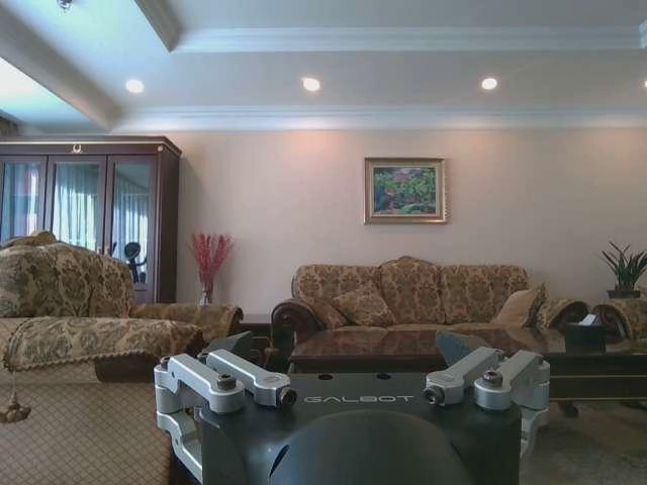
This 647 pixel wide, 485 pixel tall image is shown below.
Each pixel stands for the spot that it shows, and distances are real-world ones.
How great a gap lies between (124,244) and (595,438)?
362.9 centimetres

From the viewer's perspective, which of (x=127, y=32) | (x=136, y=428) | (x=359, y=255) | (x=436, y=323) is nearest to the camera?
(x=136, y=428)

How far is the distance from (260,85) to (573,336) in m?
3.053

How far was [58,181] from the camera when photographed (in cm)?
351.7

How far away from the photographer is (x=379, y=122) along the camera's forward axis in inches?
156.99

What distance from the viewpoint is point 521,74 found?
11.014 ft

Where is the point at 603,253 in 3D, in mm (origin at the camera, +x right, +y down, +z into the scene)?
(2715, 40, 3885)

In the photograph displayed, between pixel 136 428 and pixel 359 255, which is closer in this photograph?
pixel 136 428

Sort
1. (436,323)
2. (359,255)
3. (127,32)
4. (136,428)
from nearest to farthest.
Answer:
(136,428) → (127,32) → (436,323) → (359,255)

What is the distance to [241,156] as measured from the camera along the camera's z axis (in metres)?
3.950

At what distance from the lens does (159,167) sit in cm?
350.0

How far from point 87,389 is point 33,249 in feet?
2.177

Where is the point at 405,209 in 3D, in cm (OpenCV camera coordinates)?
(77.9, -38.5, 390.8)

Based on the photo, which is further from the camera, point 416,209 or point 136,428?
point 416,209

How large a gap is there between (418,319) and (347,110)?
2.136m

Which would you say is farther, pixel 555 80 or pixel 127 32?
pixel 555 80

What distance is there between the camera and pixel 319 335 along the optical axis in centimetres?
231.5

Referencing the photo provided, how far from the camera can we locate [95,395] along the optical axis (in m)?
1.454

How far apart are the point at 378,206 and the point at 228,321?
2.098 m

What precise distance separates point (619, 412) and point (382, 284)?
6.084 feet

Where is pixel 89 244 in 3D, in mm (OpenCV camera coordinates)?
(-2036, -43, 3403)

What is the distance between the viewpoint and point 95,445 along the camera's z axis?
144.9cm

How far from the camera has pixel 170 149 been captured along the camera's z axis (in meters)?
3.660
